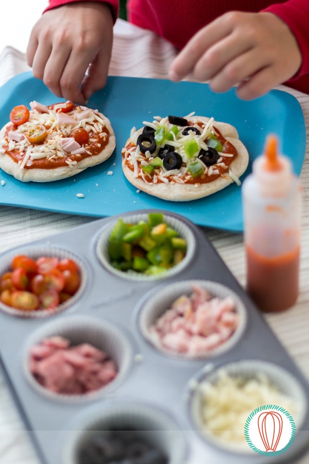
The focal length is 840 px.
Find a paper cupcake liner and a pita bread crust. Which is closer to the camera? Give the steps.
Paper cupcake liner: at (77, 337), depth ~ 55.7 cm
Pita bread crust: at (196, 187), depth ~ 70.9 cm
Depths: 55.7 < 70.9
Answer: paper cupcake liner
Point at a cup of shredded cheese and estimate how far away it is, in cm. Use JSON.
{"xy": [242, 399], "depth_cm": 49.7}
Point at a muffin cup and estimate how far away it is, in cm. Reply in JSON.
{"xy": [166, 303], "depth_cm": 57.1}
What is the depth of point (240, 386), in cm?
51.2
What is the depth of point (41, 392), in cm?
51.1
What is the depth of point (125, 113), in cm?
82.5
